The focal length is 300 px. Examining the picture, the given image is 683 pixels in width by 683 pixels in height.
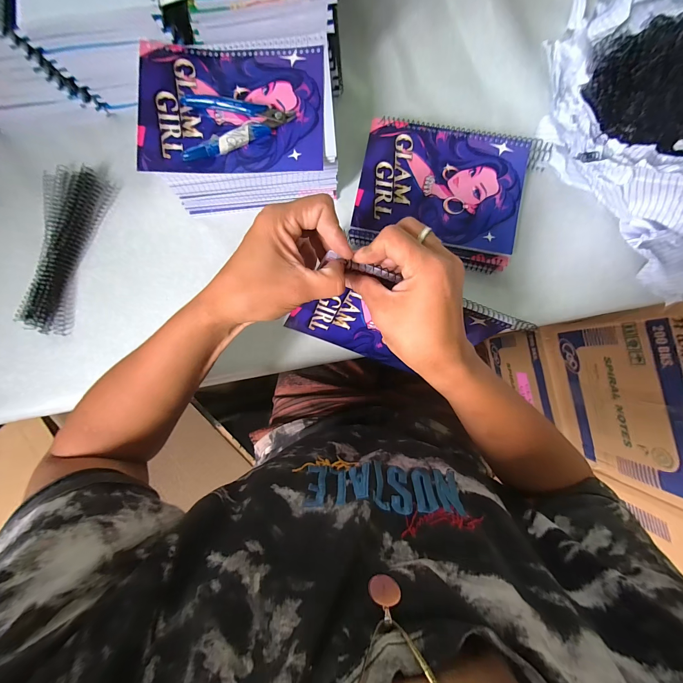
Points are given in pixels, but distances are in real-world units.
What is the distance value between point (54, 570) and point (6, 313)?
1.309 ft

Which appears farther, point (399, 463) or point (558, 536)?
point (399, 463)

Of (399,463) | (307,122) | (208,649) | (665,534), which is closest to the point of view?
(208,649)

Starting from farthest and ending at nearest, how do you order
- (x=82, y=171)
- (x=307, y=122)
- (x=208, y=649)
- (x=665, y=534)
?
(x=665, y=534) → (x=82, y=171) → (x=307, y=122) → (x=208, y=649)

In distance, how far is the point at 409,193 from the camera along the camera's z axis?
36.5 cm

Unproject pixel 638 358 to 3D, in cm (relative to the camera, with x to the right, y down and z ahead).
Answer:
(49.4, 2.7, 49.2)

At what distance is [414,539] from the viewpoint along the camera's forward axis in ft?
0.67

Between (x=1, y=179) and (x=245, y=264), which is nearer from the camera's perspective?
(x=245, y=264)

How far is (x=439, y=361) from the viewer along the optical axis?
0.21 metres

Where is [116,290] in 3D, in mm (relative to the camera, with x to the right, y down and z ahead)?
(-295, -67, 389)

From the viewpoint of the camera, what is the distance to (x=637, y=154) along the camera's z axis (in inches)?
12.72

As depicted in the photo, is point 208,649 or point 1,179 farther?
point 1,179

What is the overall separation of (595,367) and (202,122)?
76.2 cm

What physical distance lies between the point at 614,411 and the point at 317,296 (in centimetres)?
65.4

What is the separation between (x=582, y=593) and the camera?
0.600ft

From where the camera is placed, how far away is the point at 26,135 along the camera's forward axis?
1.362 feet

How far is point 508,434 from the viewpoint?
24.1 cm

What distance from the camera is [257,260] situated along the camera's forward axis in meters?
0.20

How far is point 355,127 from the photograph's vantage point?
406 millimetres

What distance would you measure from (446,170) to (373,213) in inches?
4.13

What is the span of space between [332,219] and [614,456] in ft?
2.35

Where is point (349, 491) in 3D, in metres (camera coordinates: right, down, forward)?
(0.006, 0.118, 0.234)

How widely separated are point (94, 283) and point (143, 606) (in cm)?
39.3
